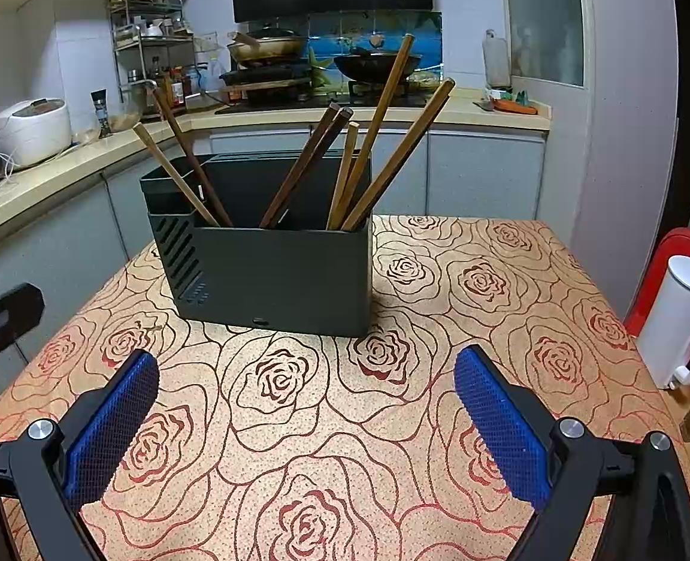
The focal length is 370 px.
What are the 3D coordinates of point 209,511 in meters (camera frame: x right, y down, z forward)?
(-0.085, 0.158, 0.201)

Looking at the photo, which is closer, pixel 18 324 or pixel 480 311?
pixel 18 324

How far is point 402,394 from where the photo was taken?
0.961 feet

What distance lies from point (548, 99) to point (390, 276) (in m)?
0.92

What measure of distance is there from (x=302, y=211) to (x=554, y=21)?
103.6cm

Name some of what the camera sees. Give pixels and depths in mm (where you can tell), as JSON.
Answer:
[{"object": "rose-patterned table", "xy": [310, 427], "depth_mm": 267}, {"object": "white kettle", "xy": [687, 319]}, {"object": "dark green utensil holder", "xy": [274, 271], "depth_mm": 323}]

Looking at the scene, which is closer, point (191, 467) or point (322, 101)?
point (191, 467)

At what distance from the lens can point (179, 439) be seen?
0.25 m

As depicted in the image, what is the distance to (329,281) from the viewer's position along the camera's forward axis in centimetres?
32.1

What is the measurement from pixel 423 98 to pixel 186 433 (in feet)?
4.30

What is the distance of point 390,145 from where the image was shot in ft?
3.50

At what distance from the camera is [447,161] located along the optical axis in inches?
41.78

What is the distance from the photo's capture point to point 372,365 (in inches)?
12.72

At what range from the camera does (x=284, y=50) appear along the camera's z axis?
1.14m

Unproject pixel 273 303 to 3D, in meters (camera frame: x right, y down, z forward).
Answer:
(-0.067, 0.022, 0.345)

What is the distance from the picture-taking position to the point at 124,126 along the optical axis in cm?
111.7

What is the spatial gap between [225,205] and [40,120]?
95.4 centimetres

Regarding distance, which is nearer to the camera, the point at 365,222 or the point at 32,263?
the point at 365,222
